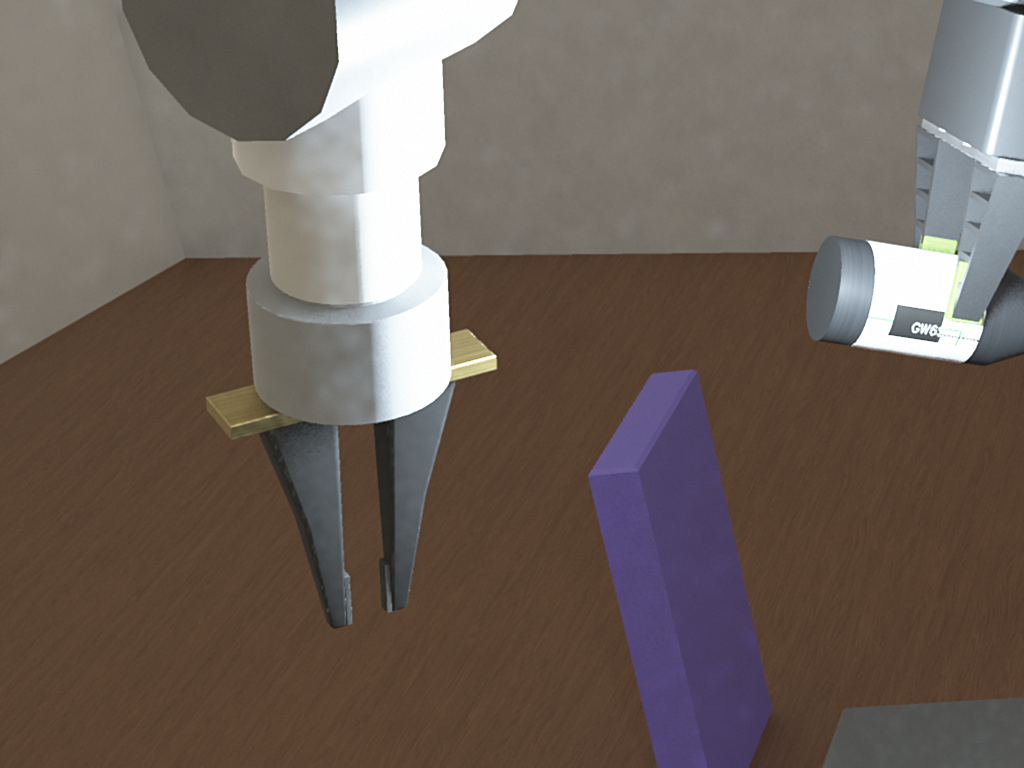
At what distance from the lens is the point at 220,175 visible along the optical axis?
4933 millimetres

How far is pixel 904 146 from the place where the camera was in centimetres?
408.3

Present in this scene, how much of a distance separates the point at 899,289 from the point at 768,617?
1.981 metres

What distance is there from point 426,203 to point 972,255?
3.600 metres

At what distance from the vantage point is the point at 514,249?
4.606 metres

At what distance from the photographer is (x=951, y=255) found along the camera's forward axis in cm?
114.3

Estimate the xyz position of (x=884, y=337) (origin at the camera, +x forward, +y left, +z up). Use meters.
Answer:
(1.130, -0.157, 0.020)

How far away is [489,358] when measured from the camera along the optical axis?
3.198 feet

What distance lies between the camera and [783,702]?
9.432ft

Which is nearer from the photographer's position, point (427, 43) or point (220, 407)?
point (427, 43)

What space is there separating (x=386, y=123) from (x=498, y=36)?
11.769 ft

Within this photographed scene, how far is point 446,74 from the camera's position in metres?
4.532

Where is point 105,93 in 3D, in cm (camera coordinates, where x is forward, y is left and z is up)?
(489.9, 74.2, 53.0)

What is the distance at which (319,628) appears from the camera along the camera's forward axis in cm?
333.5

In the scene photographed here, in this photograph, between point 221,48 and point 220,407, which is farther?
point 220,407

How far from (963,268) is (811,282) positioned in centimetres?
7.2

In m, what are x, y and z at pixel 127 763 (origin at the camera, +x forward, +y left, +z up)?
(3.104, 0.445, -0.439)

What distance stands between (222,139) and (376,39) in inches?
161.11

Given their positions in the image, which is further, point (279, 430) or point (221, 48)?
point (279, 430)

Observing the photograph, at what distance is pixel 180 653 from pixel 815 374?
99.2 centimetres

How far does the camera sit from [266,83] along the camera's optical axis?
2.800 ft
